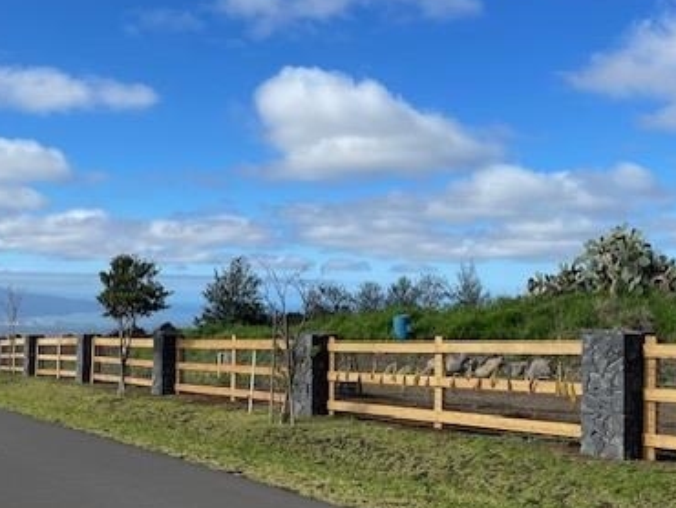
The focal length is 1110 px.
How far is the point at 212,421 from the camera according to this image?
61.2ft

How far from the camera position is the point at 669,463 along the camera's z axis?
40.4 feet

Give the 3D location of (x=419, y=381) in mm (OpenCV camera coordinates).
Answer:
(1190, 1870, 16436)

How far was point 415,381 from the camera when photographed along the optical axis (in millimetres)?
16558

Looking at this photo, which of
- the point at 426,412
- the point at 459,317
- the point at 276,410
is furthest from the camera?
the point at 459,317

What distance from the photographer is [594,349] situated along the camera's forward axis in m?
13.2

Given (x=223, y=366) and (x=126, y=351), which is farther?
(x=126, y=351)

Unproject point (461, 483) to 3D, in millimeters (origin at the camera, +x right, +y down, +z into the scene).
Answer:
(1302, 2432, 11856)

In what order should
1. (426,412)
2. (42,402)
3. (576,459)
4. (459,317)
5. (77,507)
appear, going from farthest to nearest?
1. (459,317)
2. (42,402)
3. (426,412)
4. (576,459)
5. (77,507)

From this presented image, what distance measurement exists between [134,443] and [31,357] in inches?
841

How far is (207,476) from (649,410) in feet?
16.4

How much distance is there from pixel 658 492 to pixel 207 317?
3617 cm

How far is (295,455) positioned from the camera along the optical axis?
14.3 meters

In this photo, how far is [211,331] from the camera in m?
37.7

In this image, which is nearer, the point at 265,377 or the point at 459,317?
the point at 265,377

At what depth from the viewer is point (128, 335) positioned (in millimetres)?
27955

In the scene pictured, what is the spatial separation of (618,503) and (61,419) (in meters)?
11.4

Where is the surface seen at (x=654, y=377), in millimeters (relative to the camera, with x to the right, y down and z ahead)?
(3569, 1396, 12782)

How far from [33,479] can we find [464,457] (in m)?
5.07

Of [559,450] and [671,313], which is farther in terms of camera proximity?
[671,313]

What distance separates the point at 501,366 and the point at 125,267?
28.2 meters

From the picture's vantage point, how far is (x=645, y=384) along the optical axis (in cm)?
1281

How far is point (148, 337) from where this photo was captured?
1054 inches
